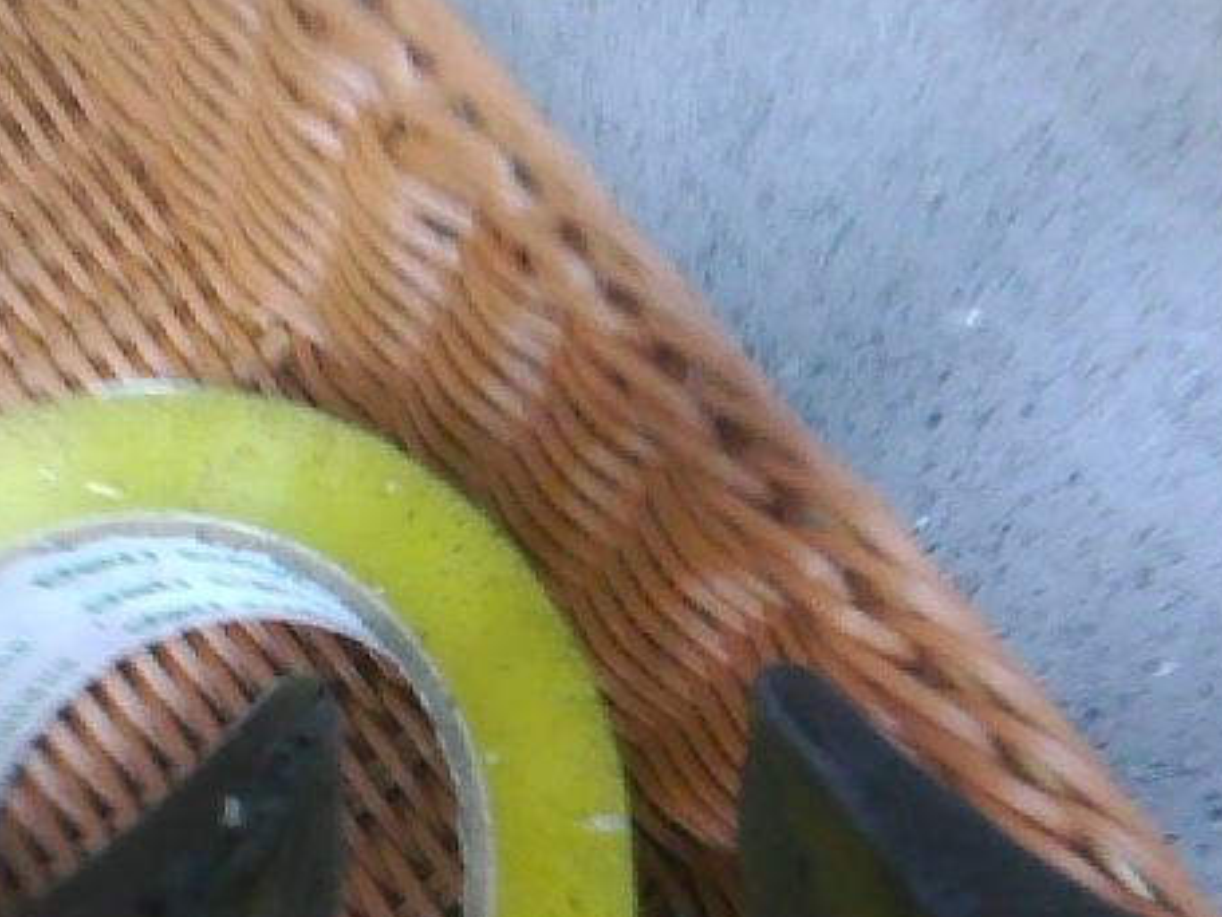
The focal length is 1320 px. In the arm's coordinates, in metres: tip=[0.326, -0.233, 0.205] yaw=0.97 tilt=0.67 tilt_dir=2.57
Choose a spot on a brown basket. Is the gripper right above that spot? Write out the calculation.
Brown basket: pixel (38, 130)
Where the gripper would land: (524, 837)
Gap right in the picture: about -0.086 m
Gap up in the picture: about 0.116 m
Picture right, in the arm's axes = (cos(yaw), sin(yaw)) = (cos(0.97), sin(0.97)) = (0.565, 0.825)
Picture up, in the arm's axes = (-sin(yaw), cos(yaw)) = (-0.825, 0.565)
Move = gap right * picture right + gap up * picture up = -0.086 * (0.565, 0.825) + 0.116 * (-0.825, 0.565) = (-0.144, -0.005) m
Goal = tip + move = (0.326, -0.233) + (-0.144, -0.005) = (0.182, -0.238) m
Length of the move = sqrt((-0.144)^2 + (-0.005)^2) = 0.144 m
Lined up (within 0.02 m)? 0.144 >= 0.02, so no
